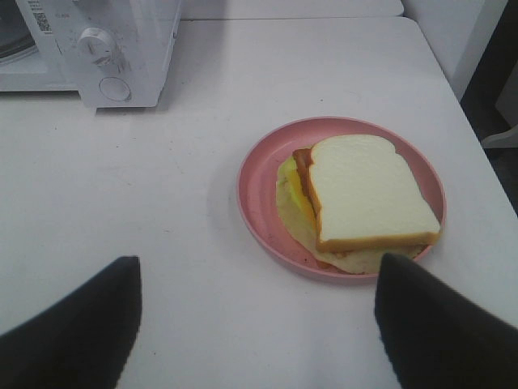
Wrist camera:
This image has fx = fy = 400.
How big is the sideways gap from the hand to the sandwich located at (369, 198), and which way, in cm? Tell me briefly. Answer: Probably 10.8cm to the right.
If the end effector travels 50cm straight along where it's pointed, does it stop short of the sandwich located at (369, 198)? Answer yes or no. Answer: no
